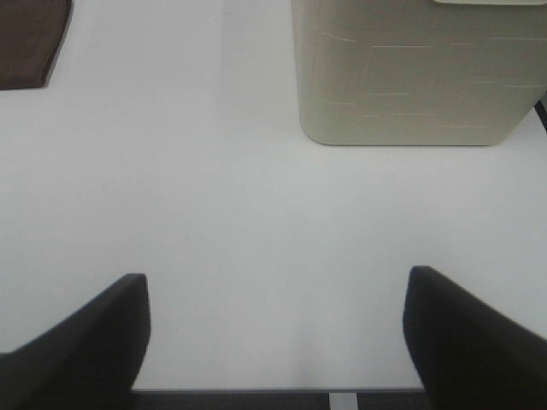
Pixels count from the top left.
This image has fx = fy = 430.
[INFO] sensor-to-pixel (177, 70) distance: 49.1 cm.
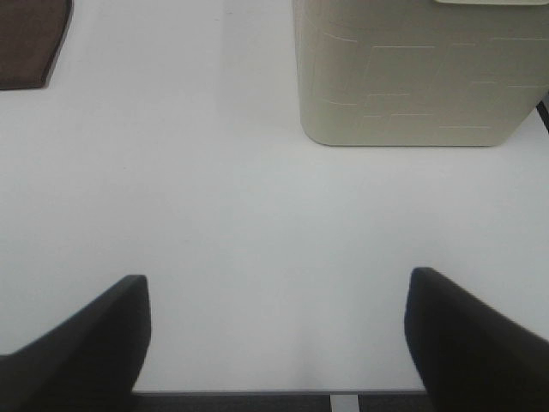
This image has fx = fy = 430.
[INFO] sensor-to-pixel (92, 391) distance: 8.5 cm.
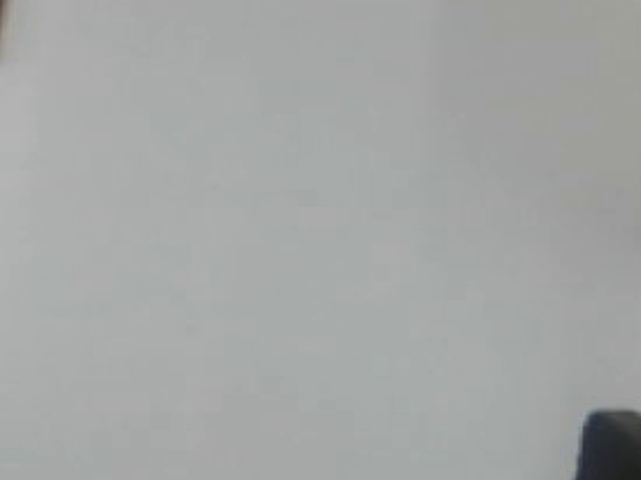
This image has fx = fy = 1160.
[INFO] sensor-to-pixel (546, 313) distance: 41.9 cm.
